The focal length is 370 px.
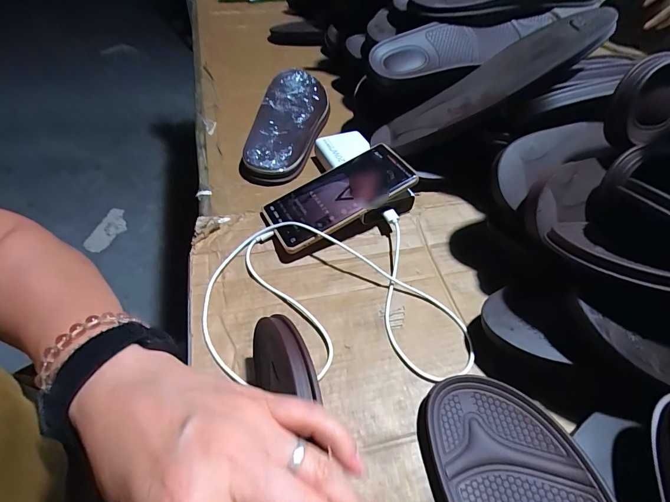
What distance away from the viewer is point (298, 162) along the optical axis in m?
0.46

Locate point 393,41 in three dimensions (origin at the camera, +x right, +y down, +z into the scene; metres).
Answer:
(0.074, -0.268, 0.467)

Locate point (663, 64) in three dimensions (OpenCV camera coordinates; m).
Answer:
(0.262, -0.149, 0.291)

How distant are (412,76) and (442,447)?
1.329ft

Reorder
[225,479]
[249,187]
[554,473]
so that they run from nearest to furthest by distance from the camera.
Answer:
1. [225,479]
2. [554,473]
3. [249,187]

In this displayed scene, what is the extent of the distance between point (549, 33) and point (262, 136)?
1.155 feet

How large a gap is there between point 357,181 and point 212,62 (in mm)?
616

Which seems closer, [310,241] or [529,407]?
[529,407]

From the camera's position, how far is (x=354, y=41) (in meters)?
0.59

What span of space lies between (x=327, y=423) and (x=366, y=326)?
171mm

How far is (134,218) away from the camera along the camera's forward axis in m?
1.56

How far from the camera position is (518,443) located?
0.27 m

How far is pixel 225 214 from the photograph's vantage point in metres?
0.41

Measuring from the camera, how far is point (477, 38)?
47.0cm

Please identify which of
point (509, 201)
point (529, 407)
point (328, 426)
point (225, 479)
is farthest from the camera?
point (509, 201)

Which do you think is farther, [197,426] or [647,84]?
[647,84]

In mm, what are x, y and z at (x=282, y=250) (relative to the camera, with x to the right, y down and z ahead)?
(-55, 0, 383)

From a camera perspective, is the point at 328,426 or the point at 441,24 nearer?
the point at 328,426

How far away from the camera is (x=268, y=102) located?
1.813 ft

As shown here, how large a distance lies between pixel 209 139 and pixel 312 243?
0.25 metres

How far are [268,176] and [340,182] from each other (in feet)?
0.32

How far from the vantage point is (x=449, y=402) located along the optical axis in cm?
28.7

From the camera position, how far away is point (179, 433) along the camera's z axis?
0.16 metres
